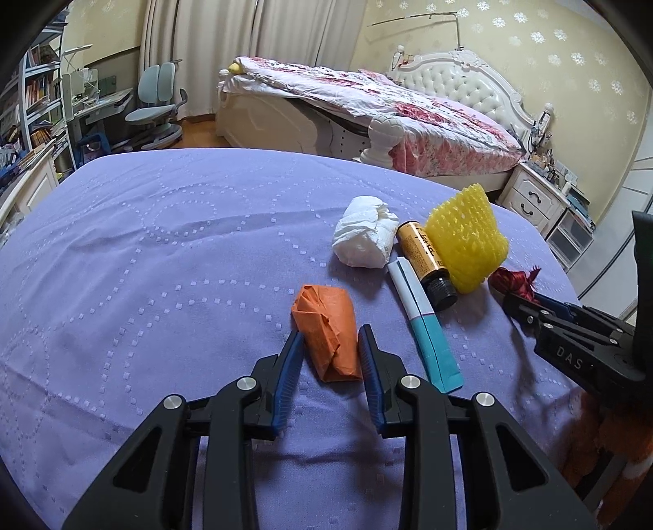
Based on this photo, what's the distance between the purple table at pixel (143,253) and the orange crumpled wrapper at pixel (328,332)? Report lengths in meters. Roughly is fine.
0.15 m

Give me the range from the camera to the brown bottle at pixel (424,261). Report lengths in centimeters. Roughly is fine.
16 cm

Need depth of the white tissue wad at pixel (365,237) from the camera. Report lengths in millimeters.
151 mm

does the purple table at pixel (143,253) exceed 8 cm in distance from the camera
yes

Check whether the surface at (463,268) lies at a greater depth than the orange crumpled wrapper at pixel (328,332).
yes

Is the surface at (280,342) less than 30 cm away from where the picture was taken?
yes

